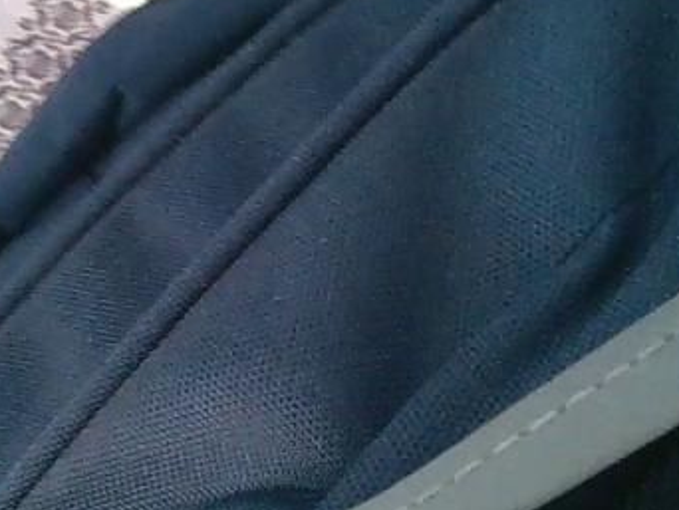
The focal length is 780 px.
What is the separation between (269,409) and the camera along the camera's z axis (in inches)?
3.63

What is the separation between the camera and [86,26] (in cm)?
79.0

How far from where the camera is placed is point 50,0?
0.767 meters

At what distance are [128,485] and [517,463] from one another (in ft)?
0.168

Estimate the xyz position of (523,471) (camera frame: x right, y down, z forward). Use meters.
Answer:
(0.014, 0.017, 0.063)

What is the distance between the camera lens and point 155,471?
0.306 feet

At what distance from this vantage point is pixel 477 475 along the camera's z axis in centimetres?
6.4

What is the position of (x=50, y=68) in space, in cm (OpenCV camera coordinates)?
(-29.6, -19.2, 77.4)

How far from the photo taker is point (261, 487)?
0.089 meters

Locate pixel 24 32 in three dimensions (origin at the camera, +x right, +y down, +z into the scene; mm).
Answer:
(-316, -225, 756)

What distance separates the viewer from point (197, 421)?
0.309 ft

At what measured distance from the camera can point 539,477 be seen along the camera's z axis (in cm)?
6.3

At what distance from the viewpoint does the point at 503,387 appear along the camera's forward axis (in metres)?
0.082
